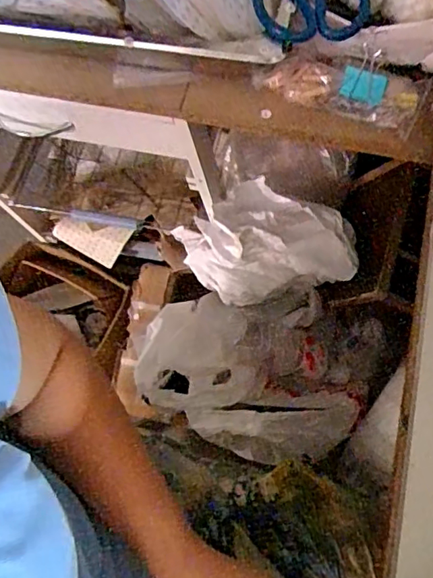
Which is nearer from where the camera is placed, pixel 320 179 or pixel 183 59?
pixel 183 59

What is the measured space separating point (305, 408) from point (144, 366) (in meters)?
0.22

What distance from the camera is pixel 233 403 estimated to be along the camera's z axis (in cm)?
68.9

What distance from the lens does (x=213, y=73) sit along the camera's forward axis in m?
0.54

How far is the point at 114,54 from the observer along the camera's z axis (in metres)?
0.55

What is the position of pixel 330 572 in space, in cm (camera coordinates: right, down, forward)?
(11.2, 27.1, 48.2)

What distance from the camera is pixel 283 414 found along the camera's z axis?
670 millimetres

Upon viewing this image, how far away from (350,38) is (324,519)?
475 millimetres

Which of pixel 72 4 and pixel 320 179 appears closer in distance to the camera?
pixel 72 4

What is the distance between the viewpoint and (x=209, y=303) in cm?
78.7

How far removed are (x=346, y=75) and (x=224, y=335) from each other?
37.7 cm

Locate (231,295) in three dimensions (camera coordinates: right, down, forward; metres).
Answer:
(0.025, 0.009, 0.730)

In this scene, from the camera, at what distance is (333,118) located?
50.4 centimetres

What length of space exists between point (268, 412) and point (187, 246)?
325 mm

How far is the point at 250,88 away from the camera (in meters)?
0.53

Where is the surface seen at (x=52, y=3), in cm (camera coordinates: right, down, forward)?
(-15.7, -28.1, 52.9)

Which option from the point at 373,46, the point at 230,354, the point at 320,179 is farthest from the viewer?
the point at 320,179

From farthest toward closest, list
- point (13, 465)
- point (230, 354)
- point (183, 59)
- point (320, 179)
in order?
point (320, 179)
point (230, 354)
point (183, 59)
point (13, 465)

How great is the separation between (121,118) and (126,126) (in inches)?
0.60

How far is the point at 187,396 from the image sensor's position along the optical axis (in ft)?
2.25

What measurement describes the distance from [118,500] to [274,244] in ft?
1.32

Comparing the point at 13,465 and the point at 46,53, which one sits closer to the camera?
the point at 13,465

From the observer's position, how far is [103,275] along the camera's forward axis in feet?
3.68
